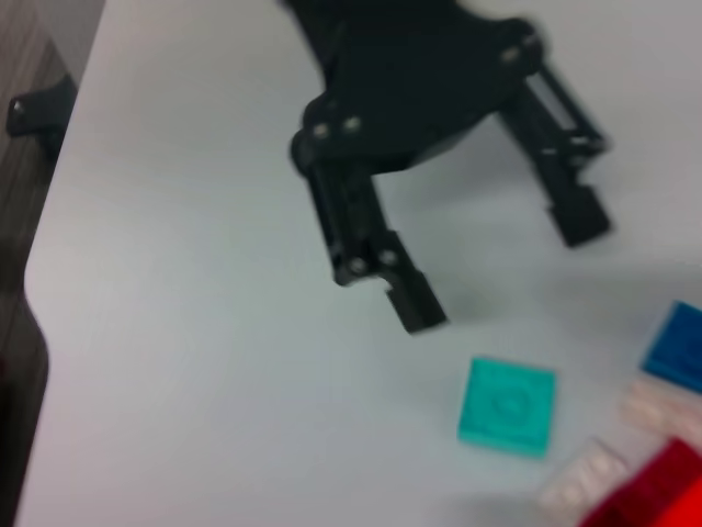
### Determine whether the spot at pixel column 213, row 417 is positioned at a distance of less than 400 millimetres from the camera. Reply YES or NO.
YES

### Depth-wise, which is further back, the spot at pixel column 31, row 188 or the spot at pixel column 294, row 418? Answer in a sentence.
Checking the spot at pixel column 31, row 188 against the spot at pixel column 294, row 418, the farther from the camera turns out to be the spot at pixel column 31, row 188.

### From the camera's point of view, which is nearer: the spot at pixel column 611, row 44 or the spot at pixel column 436, row 496? Answer in a sentence.
The nearer to the camera, of the spot at pixel column 611, row 44 and the spot at pixel column 436, row 496, is the spot at pixel column 436, row 496.

### What distance is there between the spot at pixel column 611, row 44 and the spot at pixel column 681, row 70? A rough figure will do. Answer in a sentence.
Between the spot at pixel column 611, row 44 and the spot at pixel column 681, row 70, the distance is 38 millimetres.

